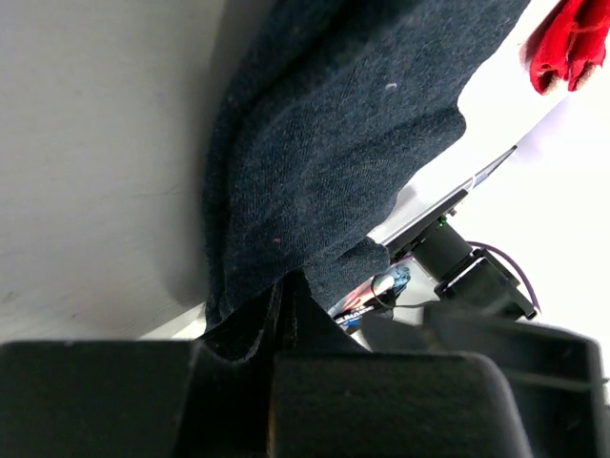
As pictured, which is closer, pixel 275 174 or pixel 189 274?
pixel 275 174

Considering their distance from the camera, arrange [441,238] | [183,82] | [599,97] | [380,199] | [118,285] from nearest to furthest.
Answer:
[183,82] < [118,285] < [380,199] < [441,238] < [599,97]

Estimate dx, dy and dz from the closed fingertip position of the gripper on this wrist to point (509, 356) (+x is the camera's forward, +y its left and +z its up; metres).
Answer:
(0.021, -0.101, -0.040)

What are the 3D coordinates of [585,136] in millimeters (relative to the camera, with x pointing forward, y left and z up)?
(562, -430, 144)

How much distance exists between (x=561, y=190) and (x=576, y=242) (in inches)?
3.83

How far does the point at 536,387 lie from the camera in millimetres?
168

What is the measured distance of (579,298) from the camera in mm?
672

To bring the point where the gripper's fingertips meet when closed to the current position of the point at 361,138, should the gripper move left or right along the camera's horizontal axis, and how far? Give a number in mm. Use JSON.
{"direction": "right", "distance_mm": 22}

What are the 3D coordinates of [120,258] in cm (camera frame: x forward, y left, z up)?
(7.3, 3.6, -0.5)

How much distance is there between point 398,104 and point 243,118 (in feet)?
0.17

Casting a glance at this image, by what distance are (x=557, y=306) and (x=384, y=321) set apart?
669 mm

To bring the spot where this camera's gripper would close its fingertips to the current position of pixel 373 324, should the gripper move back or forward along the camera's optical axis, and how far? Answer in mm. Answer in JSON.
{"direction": "forward", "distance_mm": 65}

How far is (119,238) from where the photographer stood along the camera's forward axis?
2.68 inches

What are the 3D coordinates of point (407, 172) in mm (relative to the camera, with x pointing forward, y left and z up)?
(134, -37, 21)

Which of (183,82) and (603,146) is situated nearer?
(183,82)

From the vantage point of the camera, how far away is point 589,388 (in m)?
0.16

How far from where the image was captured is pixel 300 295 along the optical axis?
109mm

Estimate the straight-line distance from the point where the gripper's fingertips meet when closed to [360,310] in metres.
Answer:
0.78

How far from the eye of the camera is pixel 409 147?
0.399 ft

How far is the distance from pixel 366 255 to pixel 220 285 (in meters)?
0.08

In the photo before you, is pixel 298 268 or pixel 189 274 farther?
pixel 298 268

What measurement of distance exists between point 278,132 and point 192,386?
5.0 cm

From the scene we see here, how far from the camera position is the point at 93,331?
0.09 m

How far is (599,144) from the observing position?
1.816 feet

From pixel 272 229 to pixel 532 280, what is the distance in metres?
0.78

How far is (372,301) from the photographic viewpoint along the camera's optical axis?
89.5cm

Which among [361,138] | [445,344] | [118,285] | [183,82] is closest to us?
[183,82]
